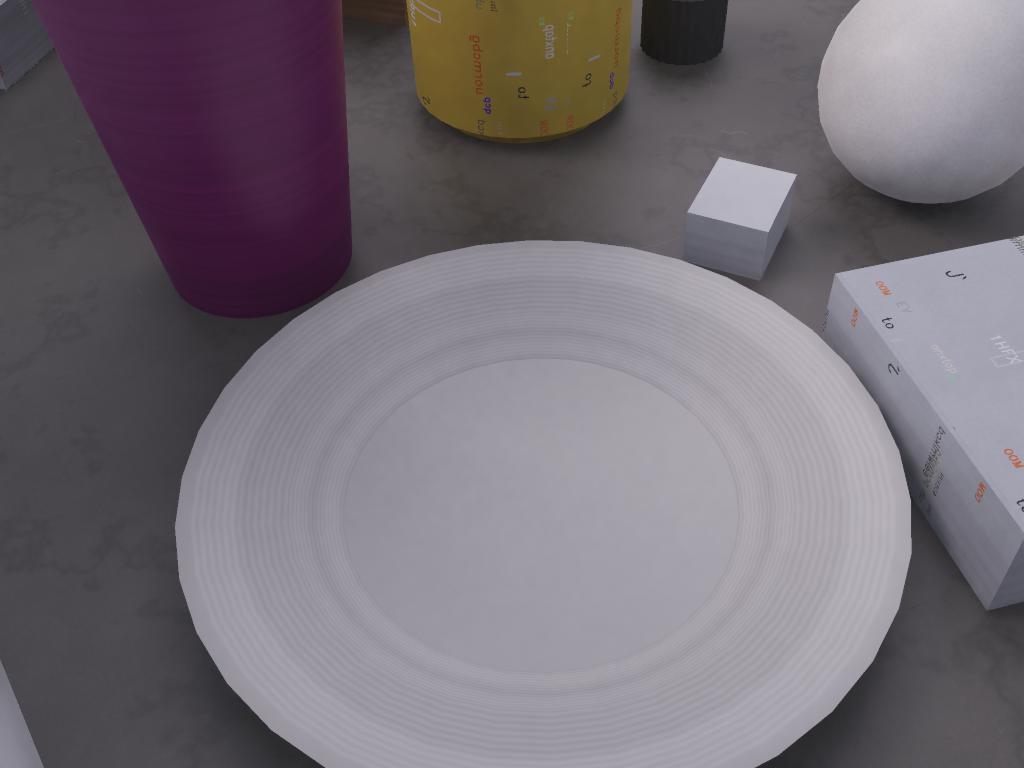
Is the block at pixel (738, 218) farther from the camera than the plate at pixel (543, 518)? Yes
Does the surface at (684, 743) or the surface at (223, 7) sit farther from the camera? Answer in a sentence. Checking the surface at (684, 743) against the surface at (223, 7), the farther from the camera turns out to be the surface at (223, 7).
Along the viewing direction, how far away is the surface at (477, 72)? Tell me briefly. The depth of the surface at (477, 72) is 13.2 inches.
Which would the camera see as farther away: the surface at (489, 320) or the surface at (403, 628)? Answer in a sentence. Between the surface at (489, 320) and the surface at (403, 628), the greater distance from the camera belongs to the surface at (489, 320).
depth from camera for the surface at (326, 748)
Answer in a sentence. From where the picture was taken, the surface at (326, 748) is about 7.8 inches away.
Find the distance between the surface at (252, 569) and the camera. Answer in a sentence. Relative to the camera, the surface at (252, 569) sits at a depth of 9.0 inches.
